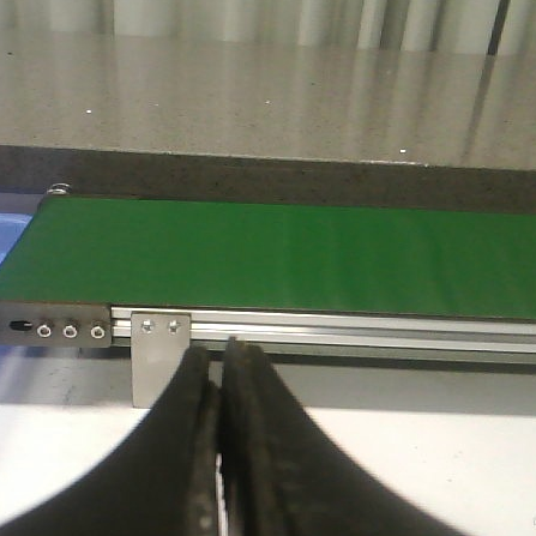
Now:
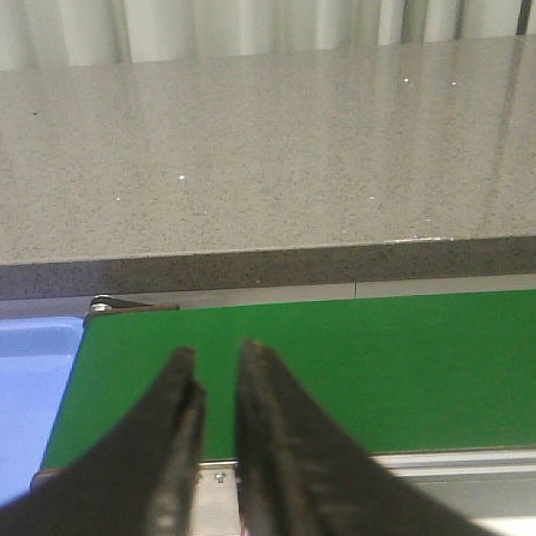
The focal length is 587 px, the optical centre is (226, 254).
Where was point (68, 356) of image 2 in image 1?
hidden
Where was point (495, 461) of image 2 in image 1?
[463, 334]
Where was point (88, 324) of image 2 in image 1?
[42, 205]
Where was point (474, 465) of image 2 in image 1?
[440, 338]
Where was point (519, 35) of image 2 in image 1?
[492, 54]
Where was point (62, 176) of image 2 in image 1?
[32, 93]
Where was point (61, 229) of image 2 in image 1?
[25, 124]
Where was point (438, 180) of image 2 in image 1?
[413, 128]
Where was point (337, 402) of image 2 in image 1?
[302, 275]
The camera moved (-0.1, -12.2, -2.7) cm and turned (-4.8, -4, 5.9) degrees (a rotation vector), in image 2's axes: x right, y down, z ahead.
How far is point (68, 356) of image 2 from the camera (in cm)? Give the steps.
Same point in image 1: hidden, so can't triangulate
Depth ≈ 54.7 cm
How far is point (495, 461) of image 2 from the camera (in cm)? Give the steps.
Same point in image 1: (463, 334)
Lens distortion: small
Without the rotation = (463, 334) rotated by (4.8, 4, -5.9) degrees = (515, 259)
Shift in y = 259 − 461 = -202 px
Pixels from centre = 259 − 254 = 5 px
Depth = (focal length × move down − pixels from centre × move ahead) / shift = (587 × (-12.2) − 5 × (-2.7)) / (-202) = (-7161.4 − (-13.5)) / (-202) = -7147.9 / (-202) = 35.4 cm
